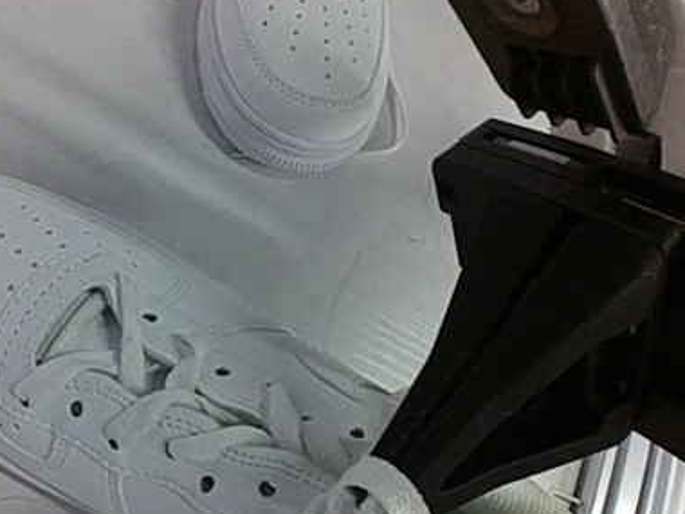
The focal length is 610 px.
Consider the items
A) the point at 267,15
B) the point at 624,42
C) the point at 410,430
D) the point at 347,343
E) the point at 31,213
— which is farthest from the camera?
the point at 347,343

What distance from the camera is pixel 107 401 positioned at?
14.1 centimetres

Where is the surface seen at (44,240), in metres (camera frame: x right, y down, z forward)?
(-0.086, -0.006, 0.164)

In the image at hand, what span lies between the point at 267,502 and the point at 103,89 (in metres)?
0.199

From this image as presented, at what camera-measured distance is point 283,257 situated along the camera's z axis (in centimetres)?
26.7

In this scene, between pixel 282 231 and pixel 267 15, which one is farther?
pixel 282 231

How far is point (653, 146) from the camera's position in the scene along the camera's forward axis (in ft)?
0.467

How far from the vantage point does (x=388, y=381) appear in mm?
271

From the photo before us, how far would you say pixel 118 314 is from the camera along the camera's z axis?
0.512 ft

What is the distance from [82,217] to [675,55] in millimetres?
171

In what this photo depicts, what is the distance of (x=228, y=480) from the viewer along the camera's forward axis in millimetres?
137

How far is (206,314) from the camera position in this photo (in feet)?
0.588

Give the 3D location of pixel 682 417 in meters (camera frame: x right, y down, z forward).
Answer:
(0.088, 0.039, 0.139)

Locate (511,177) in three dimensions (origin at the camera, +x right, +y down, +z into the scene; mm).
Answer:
(42, -20, 148)

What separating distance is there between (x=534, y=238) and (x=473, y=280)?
0.017 meters

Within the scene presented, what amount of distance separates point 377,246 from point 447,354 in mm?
165

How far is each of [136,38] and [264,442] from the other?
8.37 inches

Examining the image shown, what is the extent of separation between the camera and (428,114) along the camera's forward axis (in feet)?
1.108

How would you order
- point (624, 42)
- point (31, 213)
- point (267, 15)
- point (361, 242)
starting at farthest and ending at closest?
1. point (361, 242)
2. point (267, 15)
3. point (31, 213)
4. point (624, 42)

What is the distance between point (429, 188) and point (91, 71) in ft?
0.585

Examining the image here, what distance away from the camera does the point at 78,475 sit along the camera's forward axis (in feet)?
0.484

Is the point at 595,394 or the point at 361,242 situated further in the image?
the point at 361,242

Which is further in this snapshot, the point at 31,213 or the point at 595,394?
the point at 31,213
